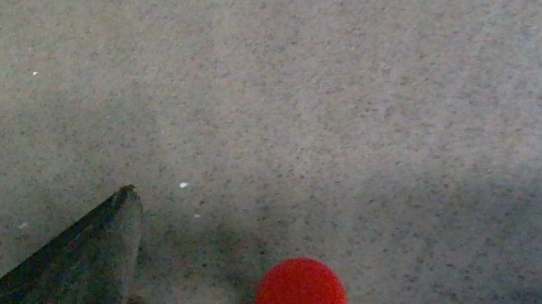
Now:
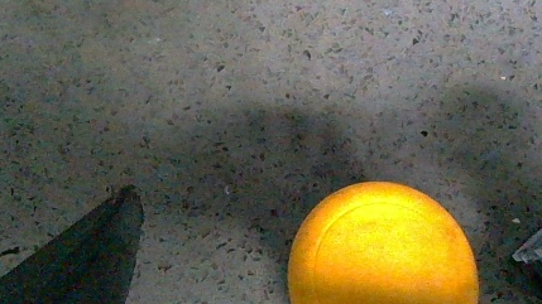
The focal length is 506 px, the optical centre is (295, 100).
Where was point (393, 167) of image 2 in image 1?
[174, 294]
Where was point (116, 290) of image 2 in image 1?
on the gripper
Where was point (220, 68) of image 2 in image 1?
hidden
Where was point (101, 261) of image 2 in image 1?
on the gripper
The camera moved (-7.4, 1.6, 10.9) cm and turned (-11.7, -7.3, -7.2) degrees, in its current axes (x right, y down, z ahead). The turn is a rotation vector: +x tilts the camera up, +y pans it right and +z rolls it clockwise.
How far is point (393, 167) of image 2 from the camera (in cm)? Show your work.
Same point in image 1: (174, 294)
Lens distortion: small
Without the rotation = (174, 294) rotated by (11.7, 7.3, 7.2) degrees = (230, 168)
Shift in x = 230 - 393 = -163 px
Pixels from centre = 230 - 295 = -65 px
Depth = (focal length × move right - pixels from centre × move ahead) / shift = (506 × (-7.4) - (-65) × 10.9) / (-163) = (-3744.4 - (-708.5)) / (-163) = -3035.9 / (-163) = 18.6 cm
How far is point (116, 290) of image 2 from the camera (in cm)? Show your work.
Same point in image 1: it moves with the camera, so can't triangulate
Depth by eye ≈ 9.0 cm
